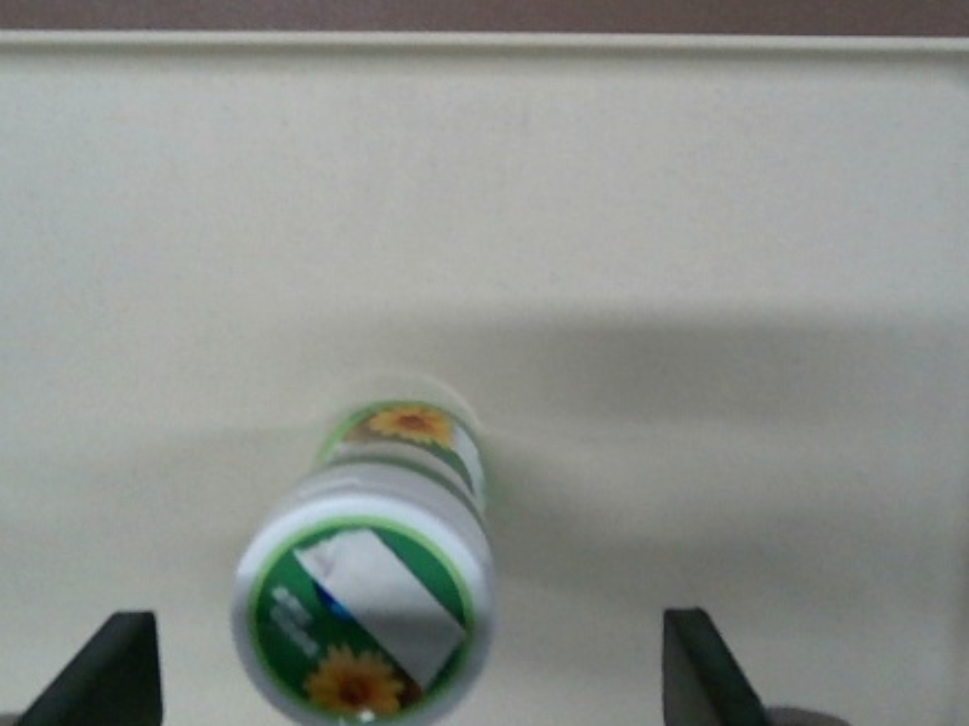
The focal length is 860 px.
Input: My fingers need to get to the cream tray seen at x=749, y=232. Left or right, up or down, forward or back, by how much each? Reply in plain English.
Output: In the end effector's own frame, reaching the cream tray seen at x=749, y=232 takes a move of 0.090 m to the right, 0.067 m up and 0.101 m forward.
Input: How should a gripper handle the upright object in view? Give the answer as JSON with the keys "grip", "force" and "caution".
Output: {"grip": "close the fingers on opposite sides of the round body", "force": "gentle but firm", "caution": "keep it upright and avoid knocking it over"}
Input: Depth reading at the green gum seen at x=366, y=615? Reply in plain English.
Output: The green gum seen at x=366, y=615 sits 0.145 m from the camera.
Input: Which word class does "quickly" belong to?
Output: Adverb
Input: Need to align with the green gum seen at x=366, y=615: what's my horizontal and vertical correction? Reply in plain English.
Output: Centering the claw on the green gum seen at x=366, y=615 means moving it 0.008 m to the left and 0.005 m up.
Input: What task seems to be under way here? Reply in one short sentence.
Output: The gripper seems to be moving in to pick up an item.
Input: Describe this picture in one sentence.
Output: A white cylindrical container with a green, flower-printed label stands on a pale surface with a raised rim, with two dark gripper fingers at the bottom edge.
